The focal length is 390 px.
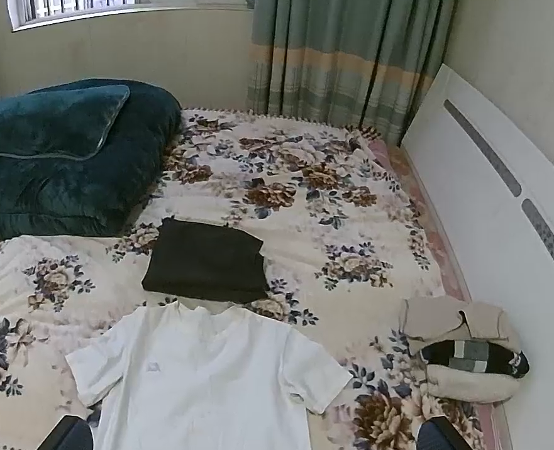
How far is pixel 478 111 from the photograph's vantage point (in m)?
1.501

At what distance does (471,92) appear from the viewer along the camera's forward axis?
1572 mm

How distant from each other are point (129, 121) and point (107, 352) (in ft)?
3.436

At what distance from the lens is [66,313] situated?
2.900 feet

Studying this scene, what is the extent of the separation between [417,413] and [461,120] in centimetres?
133.9

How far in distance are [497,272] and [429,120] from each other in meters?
0.999

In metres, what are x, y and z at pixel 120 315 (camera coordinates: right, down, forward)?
(-0.390, 0.215, 0.897)

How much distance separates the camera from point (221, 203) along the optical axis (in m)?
1.419

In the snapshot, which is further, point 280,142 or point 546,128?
point 280,142

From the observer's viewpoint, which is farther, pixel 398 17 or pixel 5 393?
pixel 398 17

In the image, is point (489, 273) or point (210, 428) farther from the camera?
point (489, 273)

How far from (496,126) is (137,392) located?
155.7cm

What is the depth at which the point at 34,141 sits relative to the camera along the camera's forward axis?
1340 mm

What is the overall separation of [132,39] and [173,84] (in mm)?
393

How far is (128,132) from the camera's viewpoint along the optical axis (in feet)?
4.864

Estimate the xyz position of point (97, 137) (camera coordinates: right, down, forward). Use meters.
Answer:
(-0.687, -0.374, 1.400)

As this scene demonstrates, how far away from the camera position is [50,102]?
1.438 m

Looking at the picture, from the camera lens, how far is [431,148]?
1.849 m

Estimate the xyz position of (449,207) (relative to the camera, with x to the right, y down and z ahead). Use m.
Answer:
(0.754, -0.105, 1.607)

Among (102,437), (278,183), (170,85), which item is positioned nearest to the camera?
(102,437)

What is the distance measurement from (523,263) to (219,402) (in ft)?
3.434

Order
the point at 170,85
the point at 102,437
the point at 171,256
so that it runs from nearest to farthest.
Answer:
the point at 102,437 → the point at 171,256 → the point at 170,85

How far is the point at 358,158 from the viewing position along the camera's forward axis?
182.6cm
